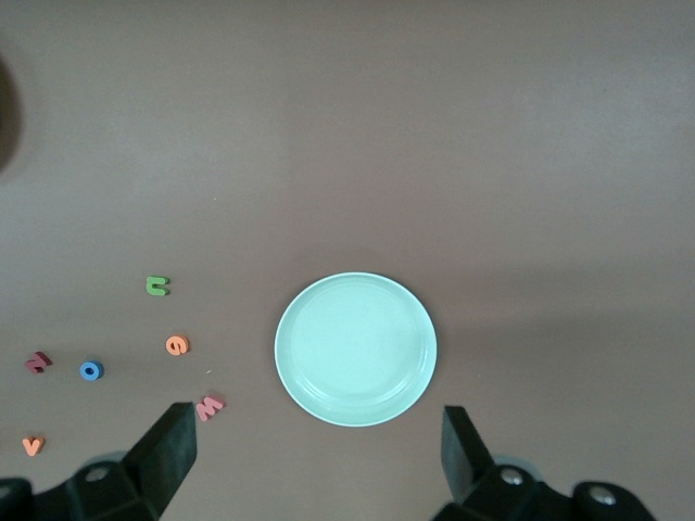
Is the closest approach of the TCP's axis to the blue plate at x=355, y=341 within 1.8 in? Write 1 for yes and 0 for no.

0

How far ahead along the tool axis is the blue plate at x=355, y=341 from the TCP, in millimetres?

Roughly 364 mm

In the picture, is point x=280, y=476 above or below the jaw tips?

Below

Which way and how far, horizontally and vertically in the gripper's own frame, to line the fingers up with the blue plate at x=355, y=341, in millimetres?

Right 21 mm, down 83 mm

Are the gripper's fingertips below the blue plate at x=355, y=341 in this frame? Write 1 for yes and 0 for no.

1

